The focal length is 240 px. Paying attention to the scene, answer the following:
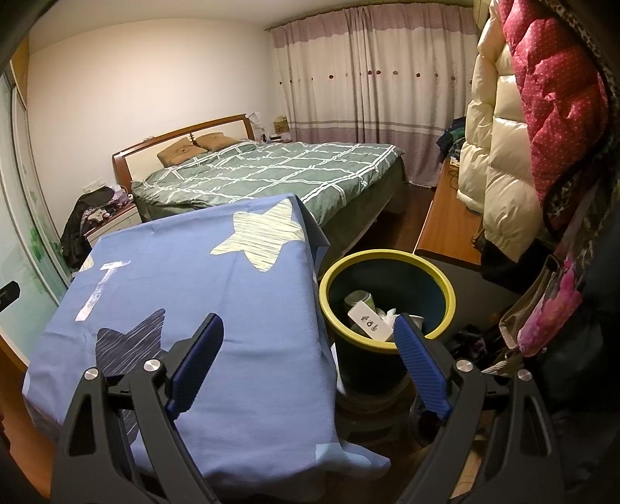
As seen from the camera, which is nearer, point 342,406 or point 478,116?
point 478,116

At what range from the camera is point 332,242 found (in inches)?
45.69

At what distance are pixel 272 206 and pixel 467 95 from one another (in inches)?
113.02

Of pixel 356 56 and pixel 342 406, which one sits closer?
pixel 342 406

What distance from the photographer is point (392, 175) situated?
180.8 cm

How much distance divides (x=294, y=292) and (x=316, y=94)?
11.073 ft

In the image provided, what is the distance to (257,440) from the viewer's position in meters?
0.161

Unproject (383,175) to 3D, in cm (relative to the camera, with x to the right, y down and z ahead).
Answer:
(56.3, -57.7, 162.9)

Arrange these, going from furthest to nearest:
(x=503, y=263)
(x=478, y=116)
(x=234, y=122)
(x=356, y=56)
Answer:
(x=234, y=122) > (x=356, y=56) > (x=503, y=263) > (x=478, y=116)

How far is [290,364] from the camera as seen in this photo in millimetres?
230

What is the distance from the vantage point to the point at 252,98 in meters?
2.881

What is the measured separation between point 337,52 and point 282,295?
11.064ft

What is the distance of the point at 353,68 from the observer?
233.7cm

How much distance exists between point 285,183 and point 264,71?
2914 millimetres

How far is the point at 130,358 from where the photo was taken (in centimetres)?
23.3

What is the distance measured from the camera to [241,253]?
0.416 m

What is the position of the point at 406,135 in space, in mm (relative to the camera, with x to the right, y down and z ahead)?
(1207, -1433, 2464)

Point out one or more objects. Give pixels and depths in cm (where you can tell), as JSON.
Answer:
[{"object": "white box", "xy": [367, 322], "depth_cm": 33.5}, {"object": "wooden desk", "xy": [449, 232], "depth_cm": 72.1}, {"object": "green can", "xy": [358, 299]}]
